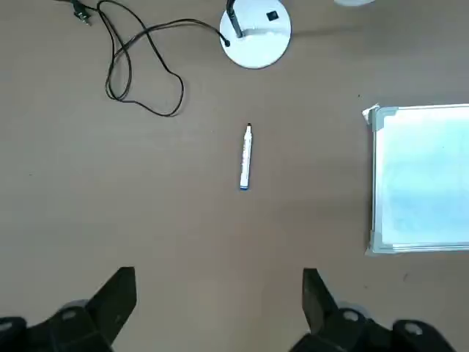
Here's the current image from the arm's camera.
From the camera, how far is the marker?
58.1 cm
can u tell if the marker is left or right of gripper
right
Camera frame question: should the TCP go up or down to point at the marker?
up
